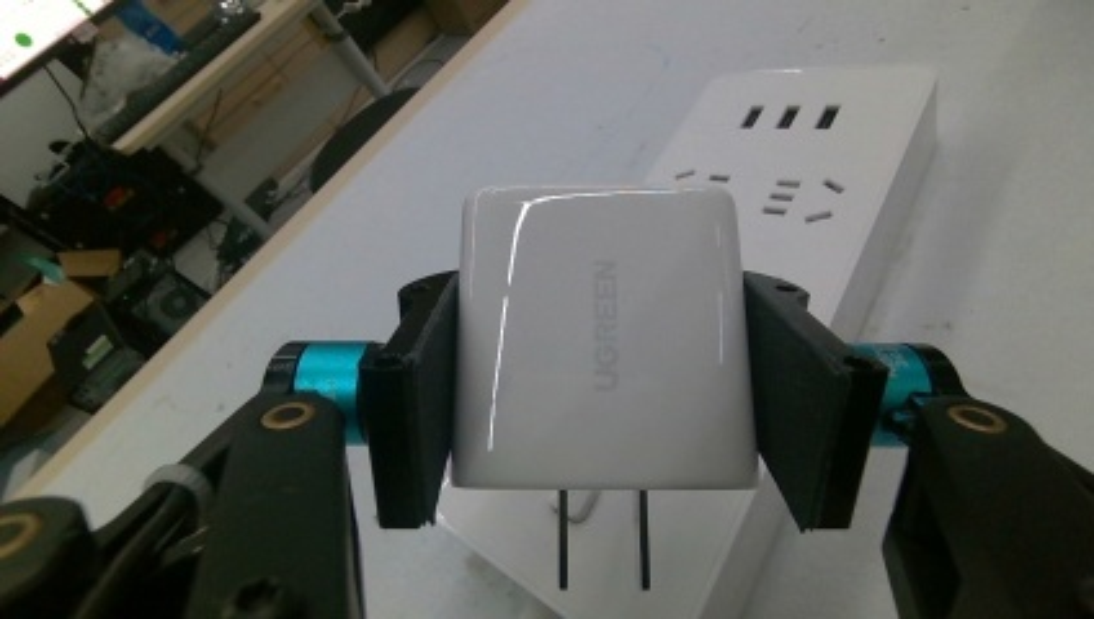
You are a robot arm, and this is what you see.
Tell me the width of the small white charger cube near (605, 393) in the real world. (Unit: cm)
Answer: 4.0 centimeters
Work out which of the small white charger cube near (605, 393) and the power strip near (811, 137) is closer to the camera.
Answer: the small white charger cube
